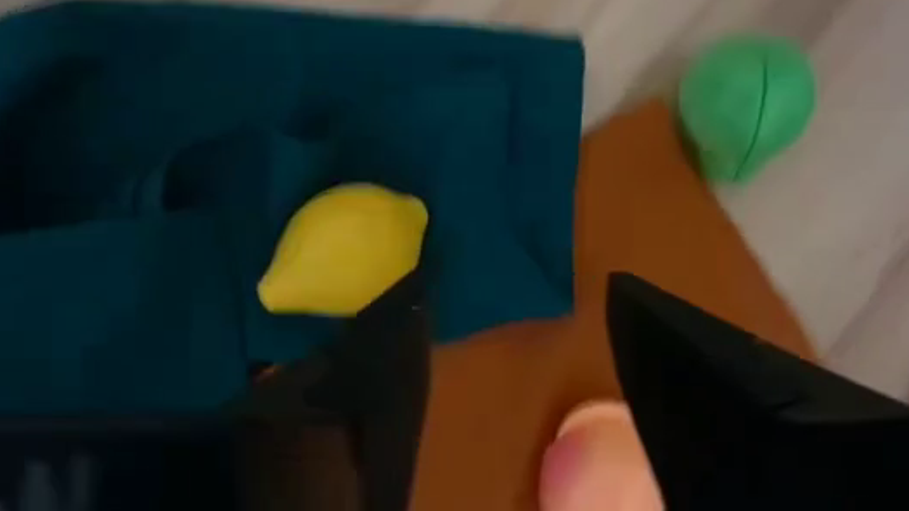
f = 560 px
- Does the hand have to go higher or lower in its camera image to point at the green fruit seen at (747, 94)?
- Up
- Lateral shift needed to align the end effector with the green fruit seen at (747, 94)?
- 8.9 centimeters to the right
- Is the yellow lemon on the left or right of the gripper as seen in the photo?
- Left
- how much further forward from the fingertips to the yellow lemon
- 7.2 centimeters
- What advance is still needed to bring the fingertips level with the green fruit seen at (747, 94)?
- 10.6 centimeters
